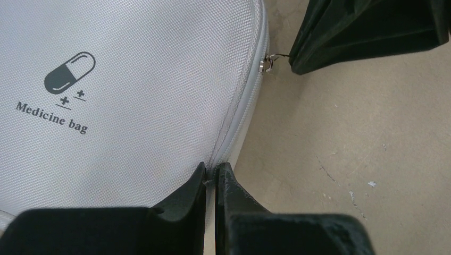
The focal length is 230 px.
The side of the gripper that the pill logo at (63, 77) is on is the left.
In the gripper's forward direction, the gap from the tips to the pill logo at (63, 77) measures 7 cm.
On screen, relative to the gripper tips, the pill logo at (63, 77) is higher.
